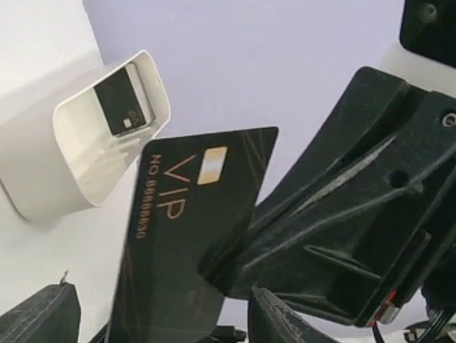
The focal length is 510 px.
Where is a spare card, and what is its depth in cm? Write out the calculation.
Pixel: (123, 98)
Edges: (101, 109), (136, 95)
Apparent span = √((136 - 101)² + (109 - 95)²) = 38 px
True span ≈ 5.3 cm
Depth = focal length × true span / apparent span = 510 × 5.3 / 38 = 71.1 cm
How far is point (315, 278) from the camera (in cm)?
20.5
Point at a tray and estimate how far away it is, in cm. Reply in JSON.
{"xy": [35, 161], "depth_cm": 44.7}
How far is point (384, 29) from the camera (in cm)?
66.7
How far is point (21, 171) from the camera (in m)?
0.456
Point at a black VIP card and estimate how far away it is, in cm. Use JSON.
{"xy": [192, 232], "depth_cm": 16.1}
